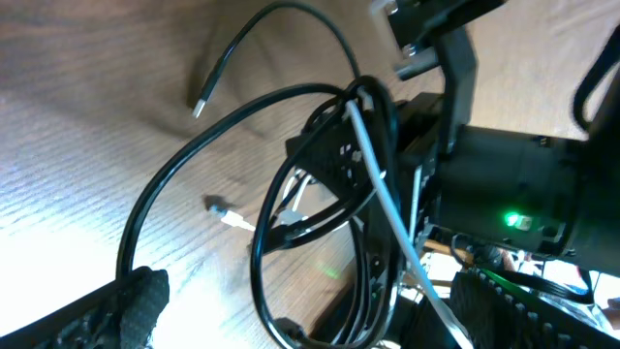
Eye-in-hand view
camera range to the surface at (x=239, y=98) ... 10.2 inches
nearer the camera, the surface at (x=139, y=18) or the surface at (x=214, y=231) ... the surface at (x=139, y=18)
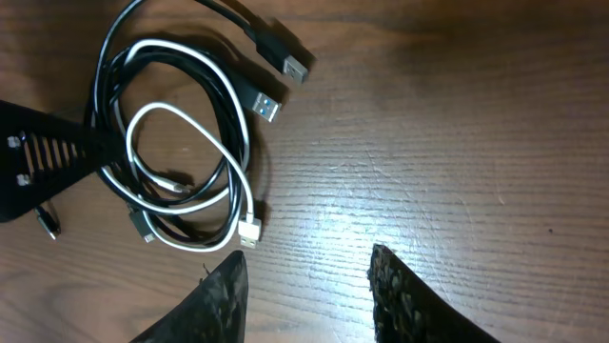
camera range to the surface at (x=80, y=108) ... 9.4 inches
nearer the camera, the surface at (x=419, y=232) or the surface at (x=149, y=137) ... the surface at (x=419, y=232)
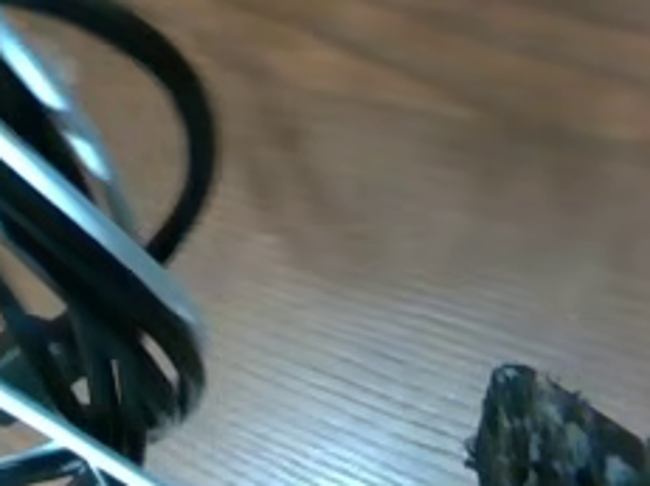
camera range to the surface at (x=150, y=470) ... 12.8 inches
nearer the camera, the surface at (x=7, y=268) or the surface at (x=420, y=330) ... the surface at (x=420, y=330)
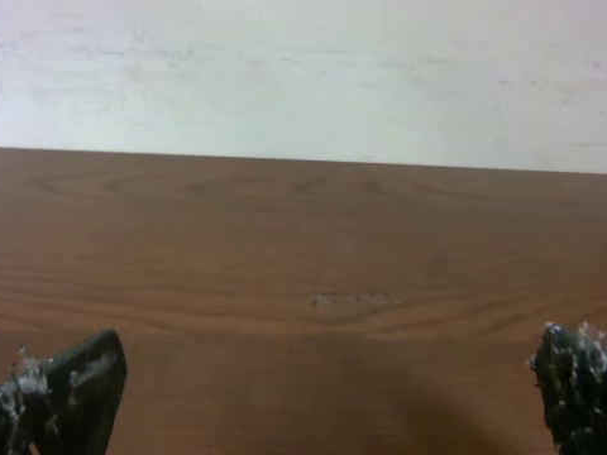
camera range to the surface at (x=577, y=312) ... 14.0 inches
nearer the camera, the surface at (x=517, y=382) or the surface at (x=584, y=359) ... the surface at (x=584, y=359)
